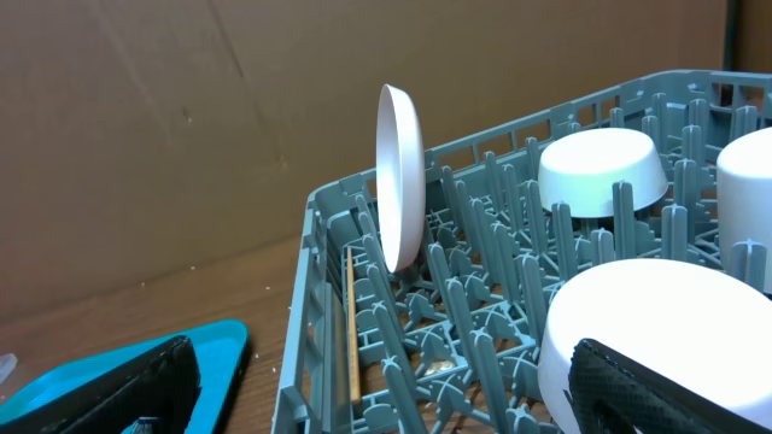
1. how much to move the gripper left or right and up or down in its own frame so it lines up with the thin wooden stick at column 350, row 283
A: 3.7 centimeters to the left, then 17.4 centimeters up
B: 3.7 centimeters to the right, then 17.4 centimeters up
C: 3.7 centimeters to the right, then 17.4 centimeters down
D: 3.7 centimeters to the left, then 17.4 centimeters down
D: 3.7 centimeters to the left, then 17.4 centimeters down
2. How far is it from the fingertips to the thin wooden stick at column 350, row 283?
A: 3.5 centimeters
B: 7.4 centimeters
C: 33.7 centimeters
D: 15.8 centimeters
C: 33.7 centimeters
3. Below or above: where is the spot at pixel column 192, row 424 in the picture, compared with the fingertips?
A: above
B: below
B: below
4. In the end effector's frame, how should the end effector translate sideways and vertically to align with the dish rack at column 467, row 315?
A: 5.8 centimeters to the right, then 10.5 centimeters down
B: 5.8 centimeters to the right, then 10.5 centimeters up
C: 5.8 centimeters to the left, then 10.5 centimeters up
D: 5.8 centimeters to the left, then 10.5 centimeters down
A: 5.8 centimeters to the right, then 10.5 centimeters down
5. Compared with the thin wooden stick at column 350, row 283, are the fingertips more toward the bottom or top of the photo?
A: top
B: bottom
B: bottom
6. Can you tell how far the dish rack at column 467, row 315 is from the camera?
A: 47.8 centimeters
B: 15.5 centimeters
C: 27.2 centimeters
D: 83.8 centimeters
C: 27.2 centimeters
